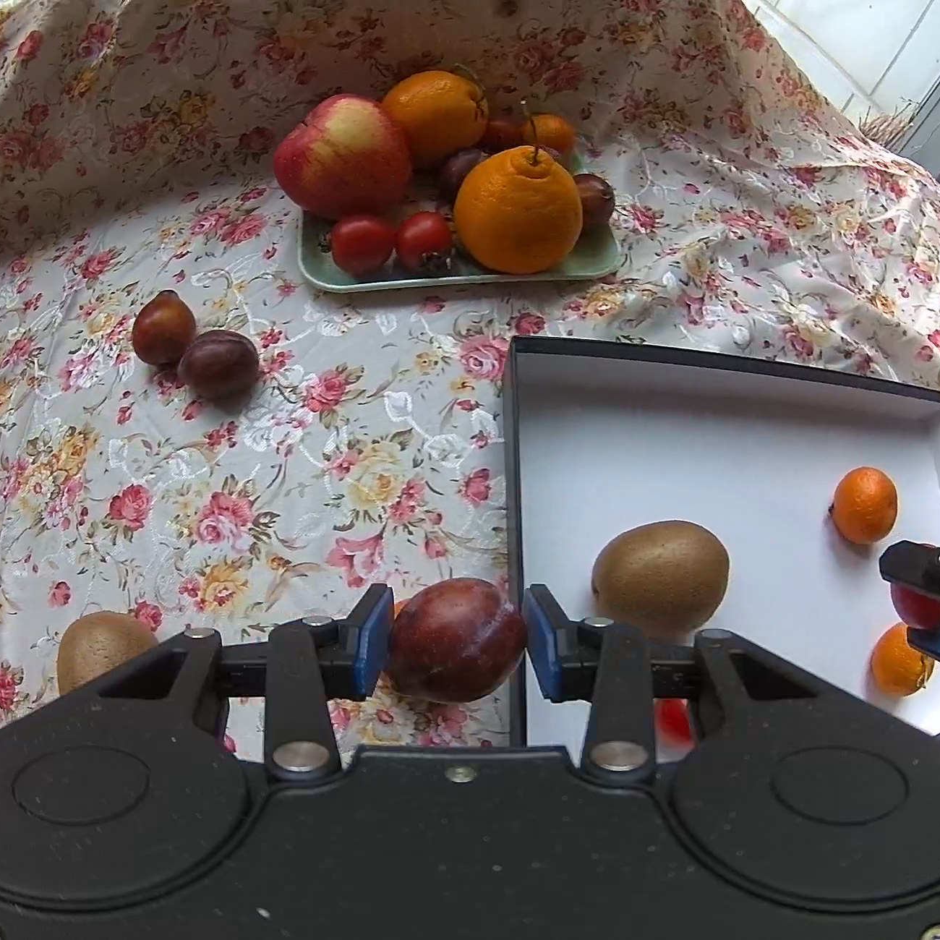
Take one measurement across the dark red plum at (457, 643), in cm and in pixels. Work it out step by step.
Real size ≈ 3.5 cm
Edges: (450, 703), (466, 577)
Size in pixels = √((466 - 450)² + (703 - 577)²) = 127 px
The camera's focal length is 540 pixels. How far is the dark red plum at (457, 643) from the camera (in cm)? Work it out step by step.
Distance = focal length × real size / size in pixels = 540 × 3.5 / 127 = 14.9 cm
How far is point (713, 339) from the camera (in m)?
0.28
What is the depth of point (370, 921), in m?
0.04
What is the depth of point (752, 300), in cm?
29.4
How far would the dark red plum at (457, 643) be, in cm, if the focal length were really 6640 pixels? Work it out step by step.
Distance = focal length × real size / size in pixels = 6640 × 3.5 / 127 = 183.0 cm
